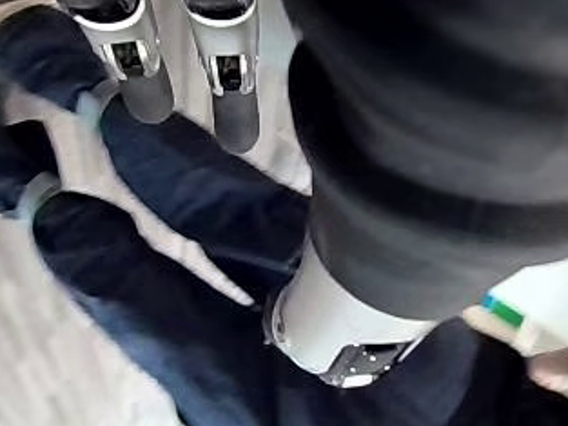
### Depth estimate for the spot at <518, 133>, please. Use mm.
62 mm

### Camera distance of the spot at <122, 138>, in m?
0.739 m

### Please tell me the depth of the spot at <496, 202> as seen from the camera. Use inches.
2.9 in

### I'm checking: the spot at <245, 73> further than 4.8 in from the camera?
Yes

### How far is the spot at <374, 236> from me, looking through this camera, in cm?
8.7 cm

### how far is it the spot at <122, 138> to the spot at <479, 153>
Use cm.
72.1 cm

